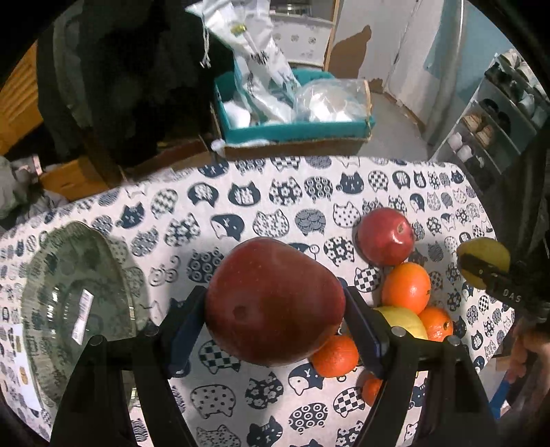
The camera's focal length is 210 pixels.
Input: Need depth of the spot at pixel (210, 323) from the camera. Tell me briefly.
Output: Around 0.090 metres.
Input: Which one's further back, the spot at pixel (120, 163) or the spot at pixel (360, 221)? Answer in a sentence.
Output: The spot at pixel (120, 163), it's more distant.
Input: From where this photo was taken, how far away is the spot at pixel (292, 308)? Tell me briefly.
Output: Approximately 0.082 metres.
Input: Tell me which of the spot at pixel (255, 175) and the spot at pixel (309, 360) is more distant from the lens. Tell me briefly.
Output: Farther: the spot at pixel (255, 175)
Input: Could you check if the spot at pixel (263, 100) is closer to the camera than 0.2 metres?
Output: No.
Input: Not the pixel distance, the real one: how far is the spot at pixel (263, 100) from the spot at pixel (309, 360)? Tell me briefly.
Output: ~0.460 metres
Input: What is the Euclidean distance between the spot at pixel (120, 163) and the spot at pixel (255, 175)? Tell me briefly.
Output: Roughly 0.686 metres.
